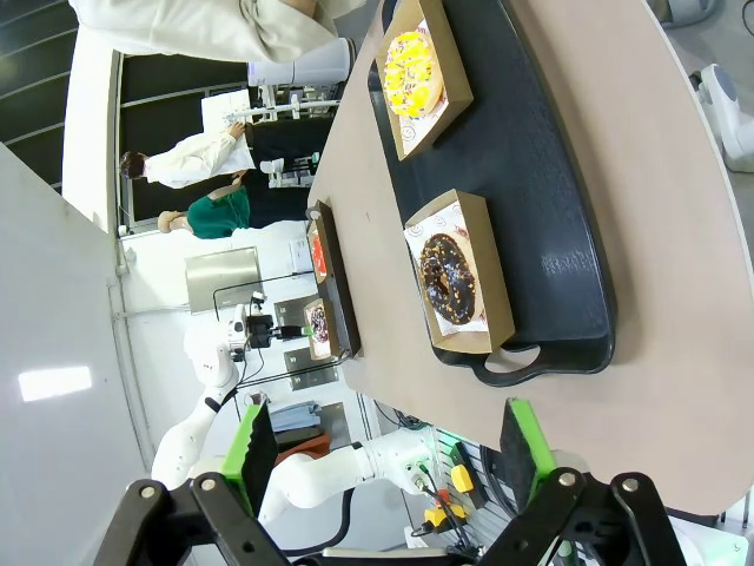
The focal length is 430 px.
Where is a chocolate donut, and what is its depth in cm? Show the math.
Location: (445, 271)
Edge pixels: (432, 236), (464, 323)
Apparent size = √((464 − 432)² + (323 − 236)²) = 93 px
Real size ≈ 9.2 cm
Depth = focal length × real size ÷ apparent size = 430 × 9.2 ÷ 93 = 42.5 cm
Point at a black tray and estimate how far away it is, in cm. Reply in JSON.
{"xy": [501, 152], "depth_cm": 33.7}
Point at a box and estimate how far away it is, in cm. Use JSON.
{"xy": [462, 97], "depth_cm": 33.7}
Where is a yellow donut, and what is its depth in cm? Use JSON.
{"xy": [412, 85], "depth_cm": 38.3}
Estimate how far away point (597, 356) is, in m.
0.254
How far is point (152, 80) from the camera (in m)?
3.724
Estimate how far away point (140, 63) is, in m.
3.673
